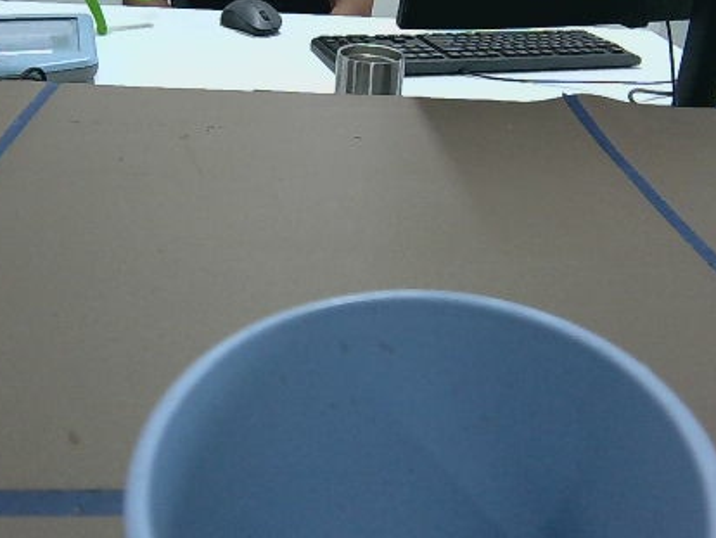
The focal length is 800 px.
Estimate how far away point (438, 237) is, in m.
0.421
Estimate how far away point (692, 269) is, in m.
0.407
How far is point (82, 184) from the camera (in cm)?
45.3
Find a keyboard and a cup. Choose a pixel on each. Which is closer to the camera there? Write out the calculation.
Keyboard: at (509, 51), depth ≈ 109.9 cm
Cup: at (365, 68), depth ≈ 65.2 cm
Depths: 65.2 < 109.9
Closer to the camera: cup
